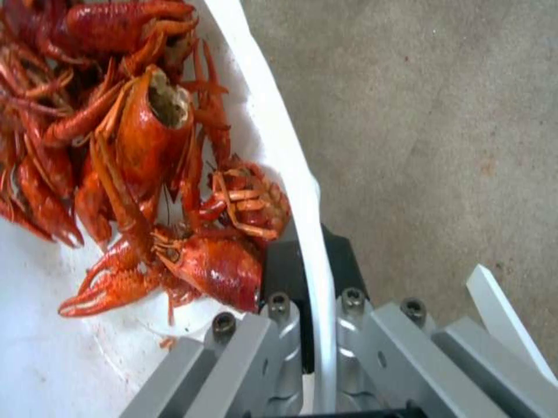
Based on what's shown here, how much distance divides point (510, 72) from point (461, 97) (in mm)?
93

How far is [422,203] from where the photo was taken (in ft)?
2.199

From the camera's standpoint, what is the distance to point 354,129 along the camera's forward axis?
67.2 centimetres

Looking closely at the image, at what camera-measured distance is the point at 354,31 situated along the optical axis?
0.630 m

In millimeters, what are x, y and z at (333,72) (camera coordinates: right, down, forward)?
(126, -236, 657)

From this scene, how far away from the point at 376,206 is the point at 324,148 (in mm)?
166

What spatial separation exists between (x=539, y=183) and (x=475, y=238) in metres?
0.148

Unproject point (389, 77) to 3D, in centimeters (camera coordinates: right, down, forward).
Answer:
(24.8, -22.0, 63.3)

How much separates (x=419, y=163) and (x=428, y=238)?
0.456 ft

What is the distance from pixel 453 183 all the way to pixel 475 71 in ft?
0.599

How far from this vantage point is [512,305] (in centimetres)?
67.3

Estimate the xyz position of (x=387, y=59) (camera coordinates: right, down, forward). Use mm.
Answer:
(242, -248, 627)

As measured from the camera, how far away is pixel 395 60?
62.4cm

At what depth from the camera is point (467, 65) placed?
1.958 ft

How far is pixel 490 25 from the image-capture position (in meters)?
0.575

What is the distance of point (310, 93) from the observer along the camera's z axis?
67.7 centimetres

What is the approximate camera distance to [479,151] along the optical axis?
2.045ft

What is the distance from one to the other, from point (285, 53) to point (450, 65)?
1.183 feet
